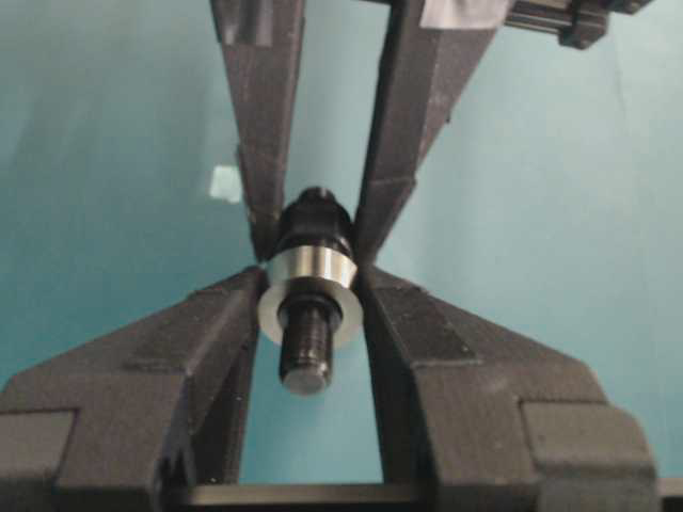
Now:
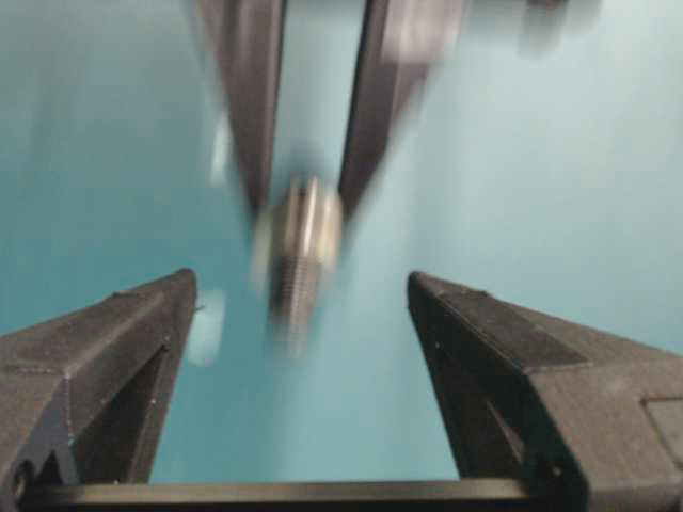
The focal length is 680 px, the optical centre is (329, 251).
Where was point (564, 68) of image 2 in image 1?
[575, 132]
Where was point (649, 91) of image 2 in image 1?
[664, 158]
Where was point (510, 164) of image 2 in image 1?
[524, 232]
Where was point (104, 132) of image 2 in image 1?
[70, 184]
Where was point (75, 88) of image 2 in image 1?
[40, 133]
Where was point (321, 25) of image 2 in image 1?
[318, 77]
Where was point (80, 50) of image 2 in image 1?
[49, 92]
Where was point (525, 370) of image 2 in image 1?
on the gripper
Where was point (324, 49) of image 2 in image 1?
[321, 102]
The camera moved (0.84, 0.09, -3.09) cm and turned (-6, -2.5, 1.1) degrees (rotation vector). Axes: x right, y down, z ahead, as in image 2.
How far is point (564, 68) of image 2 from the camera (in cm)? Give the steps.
In image 1: (575, 132)
Lens distortion: small
Without the rotation = (575, 132) rotated by (6, 2.5, -1.1) degrees = (613, 49)
Shift in x = 613 - 564 = 49 px
Pixels from centre = 613 - 329 = 284 px
Depth = (focal length × move right - pixels from centre × move ahead) / shift = (680 × 0.84 - 284 × (-3.09)) / 49 = (571.2 - (-877.56)) / 49 = 1448.76 / 49 = 29.6 cm
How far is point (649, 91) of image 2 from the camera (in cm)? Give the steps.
In image 1: (664, 158)
Lens distortion: small
Without the rotation = (664, 158) rotated by (6, 2.5, -1.1) degrees = (707, 74)
Shift in x = 707 - 649 = 58 px
Pixels from centre = 707 - 329 = 378 px
Depth = (focal length × move right - pixels from centre × move ahead) / shift = (680 × 0.84 - 378 × (-3.09)) / 58 = (571.2 - (-1168.02)) / 58 = 1739.22 / 58 = 30.0 cm
